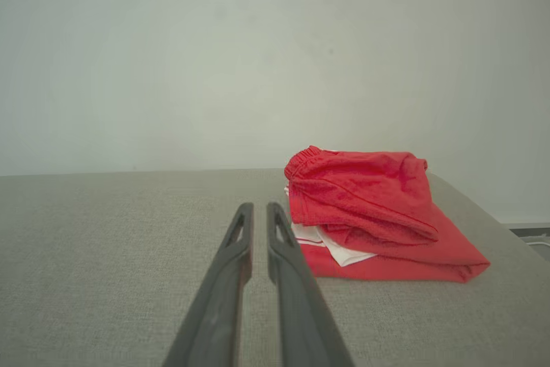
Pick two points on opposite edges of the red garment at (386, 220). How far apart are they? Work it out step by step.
Actual size ≈ 13.5 cm
Edges: (383, 279), (391, 152)
Size in pixels = √((391 - 383)² + (279 - 152)²) = 127 px
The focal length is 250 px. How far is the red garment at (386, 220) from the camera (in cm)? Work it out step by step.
Distance = focal length × actual size / size in pixels = 250 × 13.5 / 127 = 26.6 cm
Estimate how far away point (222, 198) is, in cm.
35.9
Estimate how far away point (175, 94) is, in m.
0.55
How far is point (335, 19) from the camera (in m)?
0.49
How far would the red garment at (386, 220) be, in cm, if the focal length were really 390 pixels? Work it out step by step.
Distance = focal length × actual size / size in pixels = 390 × 13.5 / 127 = 41.5 cm
